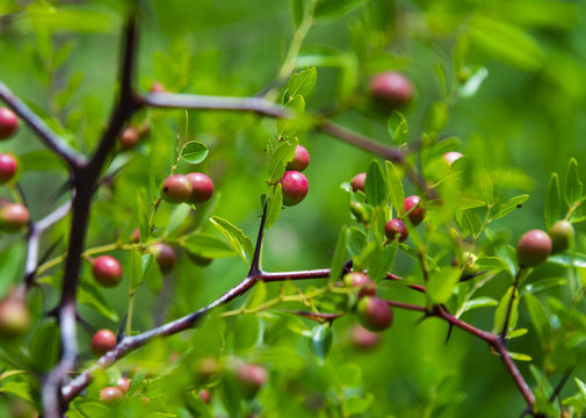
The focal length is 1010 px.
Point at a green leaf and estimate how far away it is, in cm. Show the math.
Pixel: (339, 256)
Edges: (333, 280), (345, 226)
Apparent size = sqrt((345 - 333)^2 + (280 - 226)^2) = 55 px
True size: about 2.2 cm
Distance = focal length * true size / apparent size = 1010 * 2.2 / 55 = 40.4 cm
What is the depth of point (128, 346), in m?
0.42
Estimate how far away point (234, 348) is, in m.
0.41
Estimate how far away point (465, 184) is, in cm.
40.7
